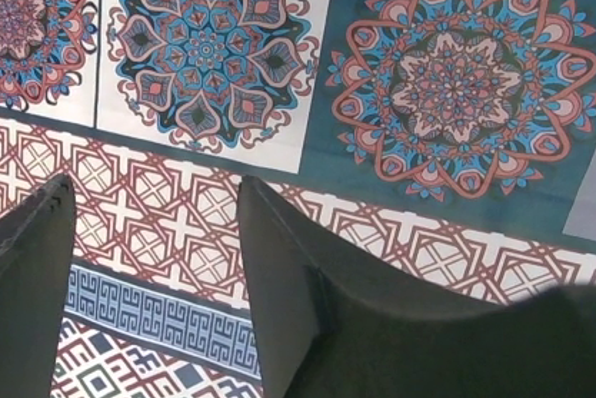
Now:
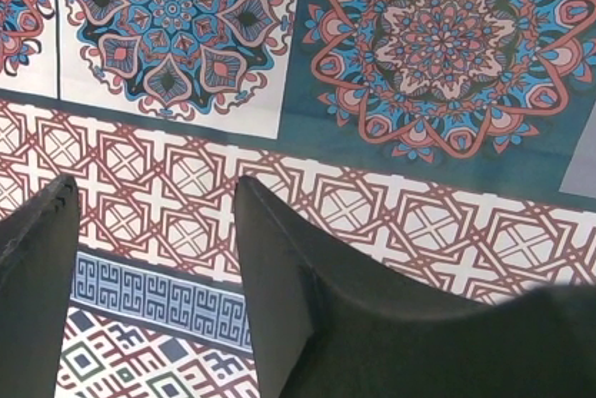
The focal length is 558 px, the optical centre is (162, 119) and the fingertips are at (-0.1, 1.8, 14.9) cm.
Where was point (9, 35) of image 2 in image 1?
[52, 66]
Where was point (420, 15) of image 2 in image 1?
[434, 64]
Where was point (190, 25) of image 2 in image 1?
[222, 65]
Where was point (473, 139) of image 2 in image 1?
[482, 181]
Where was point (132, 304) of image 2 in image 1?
[151, 328]
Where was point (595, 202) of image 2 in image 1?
out of view
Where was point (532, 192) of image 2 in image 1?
[537, 233]
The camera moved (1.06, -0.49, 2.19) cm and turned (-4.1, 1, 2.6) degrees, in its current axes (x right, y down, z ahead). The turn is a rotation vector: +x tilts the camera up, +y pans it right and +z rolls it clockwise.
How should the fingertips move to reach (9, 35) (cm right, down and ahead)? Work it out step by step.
Match in image 1: (52, 66)
Lens distortion: small
With the camera's turn undone = (52, 66) rotated by (4.1, -1, -2.6) degrees = (38, 30)
Parallax in x = 38 - 9 = 29 px
Pixels from centre = 38 - 162 = -124 px
Depth = (focal length * move right - pixels from centre * move ahead) / parallax = (558 * 1.06 - (-124) * 2.19) / 29 = (591.48 - (-271.56)) / 29 = 863.04 / 29 = 29.8 cm
Right of the camera = (x - centre x) * depth / focal length = (9 - 162) * 29.8 / 558 = -8.2 cm
Down from the camera = (y - centre y) * depth / focal length = (35 - 119) * 29.8 / 558 = -4.5 cm
Offset = (right, down, depth) - fingertips = (-8.2, -4.5, 29.8) - (-0.1, 1.8, 14.9) = (-8.1, -6.3, 14.9) cm
If I closed now, would that point be between the fingertips? no
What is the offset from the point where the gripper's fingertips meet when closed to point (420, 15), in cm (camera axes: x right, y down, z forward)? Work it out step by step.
Match in image 1: (434, 64)
Lens distortion: small
With the camera's turn undone = (434, 64) rotated by (4.1, -1, -2.6) degrees = (421, 12)
Parallax in y = 12 - 15 = -3 px, too small to triangulate
Estimated depth ≈ 22.2 cm
Right of the camera = (x - centre x) * depth / focal length = (420 - 162) * 22.2 / 558 = 10.3 cm
Down from the camera = (y - centre y) * depth / focal length = (15 - 119) * 22.2 / 558 = -4.1 cm
Offset = (right, down, depth) - fingertips = (10.3, -4.1, 22.2) - (-0.1, 1.8, 14.9) = (10.4, -5.9, 7.3) cm
If I closed now, would that point be between the fingertips? no
